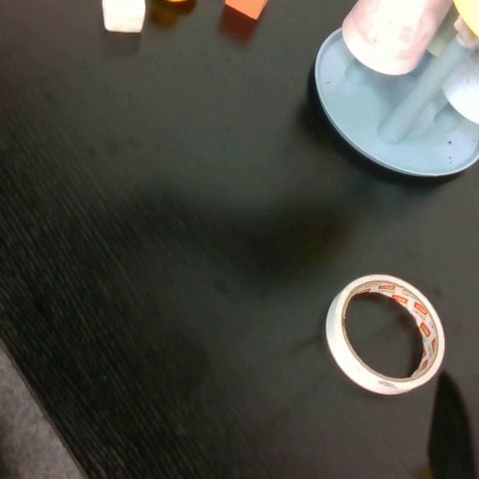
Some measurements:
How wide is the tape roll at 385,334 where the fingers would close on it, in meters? 0.091 m
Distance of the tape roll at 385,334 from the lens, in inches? 18.9 in
